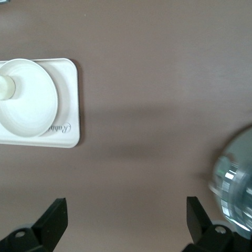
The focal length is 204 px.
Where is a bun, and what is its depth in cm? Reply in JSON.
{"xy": [4, 87], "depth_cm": 50.2}
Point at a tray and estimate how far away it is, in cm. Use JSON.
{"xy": [70, 113], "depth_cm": 50.7}
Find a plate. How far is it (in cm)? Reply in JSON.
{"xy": [31, 102], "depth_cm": 52.8}
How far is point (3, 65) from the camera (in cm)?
50.4
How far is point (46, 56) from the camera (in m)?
0.502
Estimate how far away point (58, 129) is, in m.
0.521
